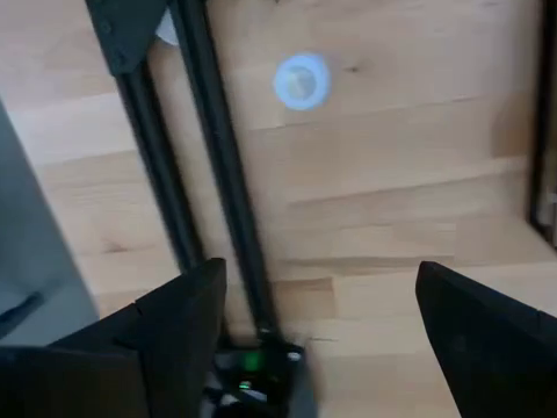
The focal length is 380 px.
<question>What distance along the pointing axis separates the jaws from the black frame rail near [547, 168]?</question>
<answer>161 millimeters.</answer>
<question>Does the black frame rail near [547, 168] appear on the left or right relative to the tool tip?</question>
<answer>Right.</answer>
